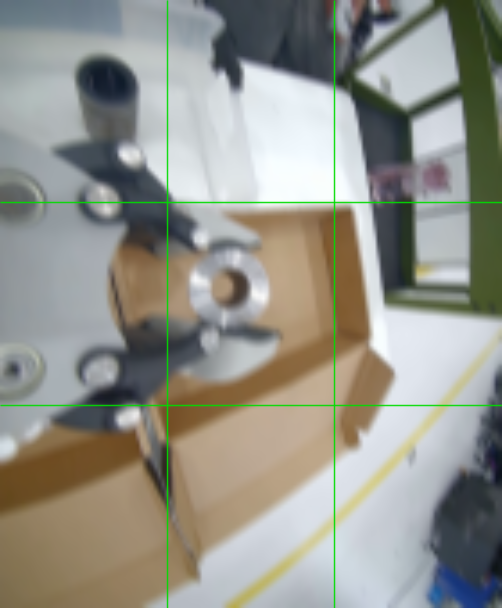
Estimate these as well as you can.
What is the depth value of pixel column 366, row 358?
About 14.4 inches
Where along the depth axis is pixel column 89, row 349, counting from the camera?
About 2.2 inches
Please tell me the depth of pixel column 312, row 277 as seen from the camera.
About 15.0 inches
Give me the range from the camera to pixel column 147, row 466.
About 8.0 inches
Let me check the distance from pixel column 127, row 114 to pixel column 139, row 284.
About 6.5 inches
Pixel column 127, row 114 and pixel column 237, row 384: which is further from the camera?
Pixel column 237, row 384
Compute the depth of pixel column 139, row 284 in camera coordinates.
About 10.2 inches
